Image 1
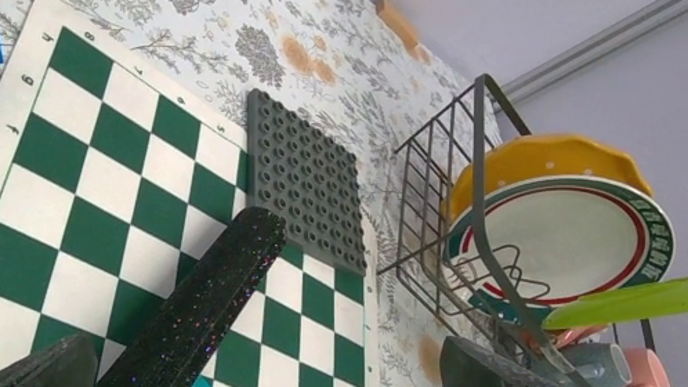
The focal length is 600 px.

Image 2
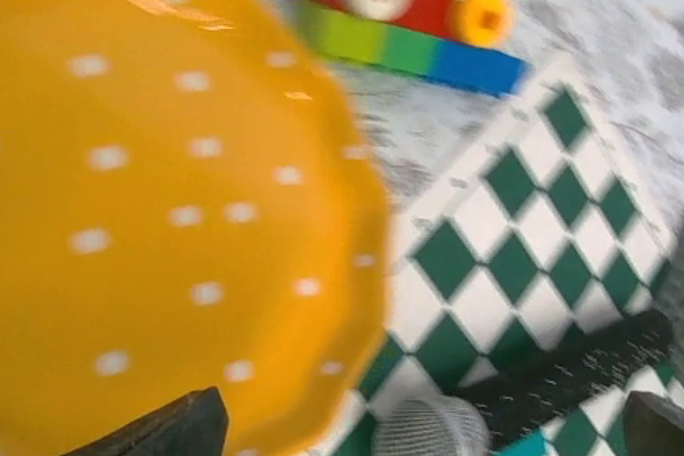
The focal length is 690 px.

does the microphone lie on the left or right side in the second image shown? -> right
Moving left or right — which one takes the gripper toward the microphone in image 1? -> left
